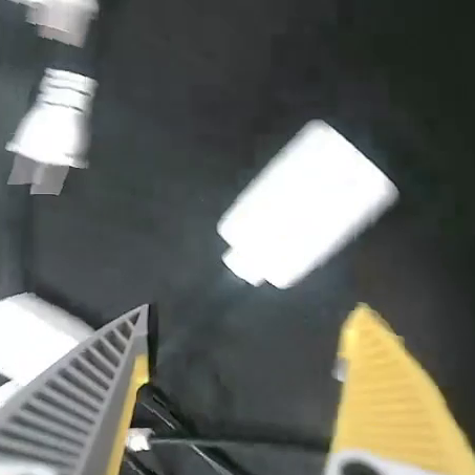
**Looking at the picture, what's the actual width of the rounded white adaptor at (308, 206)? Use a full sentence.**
Width-wise, the rounded white adaptor at (308, 206) comes in at 3.9 cm.

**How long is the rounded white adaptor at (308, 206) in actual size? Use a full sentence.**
The maximum extent of the rounded white adaptor at (308, 206) is roughly 6.2 cm.

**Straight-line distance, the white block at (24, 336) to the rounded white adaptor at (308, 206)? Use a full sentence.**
Measured point to point, the white block at (24, 336) and the rounded white adaptor at (308, 206) are 13.1 cm apart.

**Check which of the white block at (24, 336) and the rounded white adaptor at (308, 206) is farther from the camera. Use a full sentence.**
Given the white block at (24, 336) and the rounded white adaptor at (308, 206), the farther one from the lens is the white block.

